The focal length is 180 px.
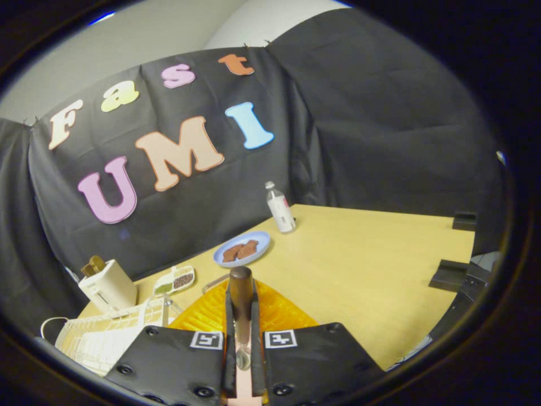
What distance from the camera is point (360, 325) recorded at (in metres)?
0.187

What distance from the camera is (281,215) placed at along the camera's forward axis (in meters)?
0.617

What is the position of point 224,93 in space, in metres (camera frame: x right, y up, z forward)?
(-0.245, 0.760, 0.905)

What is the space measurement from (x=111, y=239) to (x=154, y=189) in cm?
37.4

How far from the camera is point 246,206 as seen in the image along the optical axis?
0.946 metres

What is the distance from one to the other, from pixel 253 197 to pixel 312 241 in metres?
0.518

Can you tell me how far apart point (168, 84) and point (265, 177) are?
0.888 m

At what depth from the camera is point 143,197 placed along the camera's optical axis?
2.365 feet

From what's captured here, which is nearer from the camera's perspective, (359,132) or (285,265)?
(285,265)

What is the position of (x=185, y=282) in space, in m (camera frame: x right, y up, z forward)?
(-0.247, -0.275, 0.462)

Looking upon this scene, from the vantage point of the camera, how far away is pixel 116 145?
2.079 ft

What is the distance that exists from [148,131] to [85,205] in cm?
54.0

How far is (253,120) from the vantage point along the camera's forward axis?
980 mm

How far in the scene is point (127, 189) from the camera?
2.218ft

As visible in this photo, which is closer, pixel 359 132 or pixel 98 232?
pixel 98 232

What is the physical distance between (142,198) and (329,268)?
83.1cm

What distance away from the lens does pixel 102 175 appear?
605 mm

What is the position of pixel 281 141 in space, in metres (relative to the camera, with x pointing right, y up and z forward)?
(0.073, 0.410, 1.021)

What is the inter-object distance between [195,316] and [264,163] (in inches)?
38.29

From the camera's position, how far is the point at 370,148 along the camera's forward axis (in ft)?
2.827

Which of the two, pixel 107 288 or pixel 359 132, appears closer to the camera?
pixel 107 288

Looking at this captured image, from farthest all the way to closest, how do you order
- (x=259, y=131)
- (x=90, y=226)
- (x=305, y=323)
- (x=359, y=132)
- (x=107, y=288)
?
(x=259, y=131), (x=359, y=132), (x=90, y=226), (x=107, y=288), (x=305, y=323)

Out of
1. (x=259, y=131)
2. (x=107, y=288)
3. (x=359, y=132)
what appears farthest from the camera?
(x=259, y=131)
